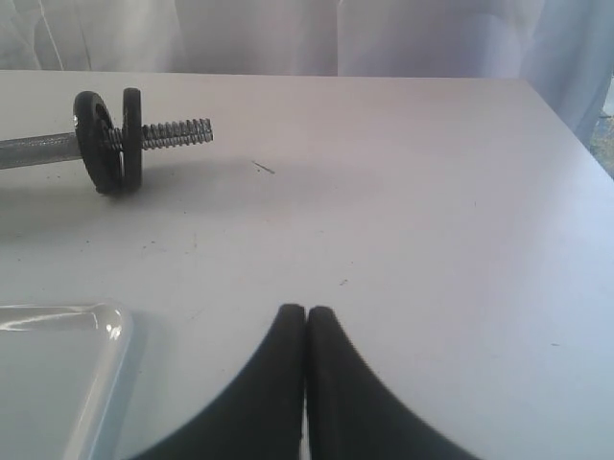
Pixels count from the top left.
[INFO] line length the surface at [266, 40] to the surface at [287, 389]: 28.2 inches
[INFO] nearest to cam (the surface at [91, 210]|the surface at [266, 40]): the surface at [91, 210]
[INFO] distance from camera to the surface at [287, 389]: 3.1 inches
[INFO] d(the surface at [513, 297], the surface at [274, 300]): 6.9 inches
[INFO] measured depth of the surface at [513, 297]: 13.7 inches
[INFO] the surface at [109, 282] z distance from camera: 14.6 inches
[INFO] the surface at [274, 300] depth value: 13.8 inches
[INFO] depth to the surface at [281, 289]: 14.1 inches
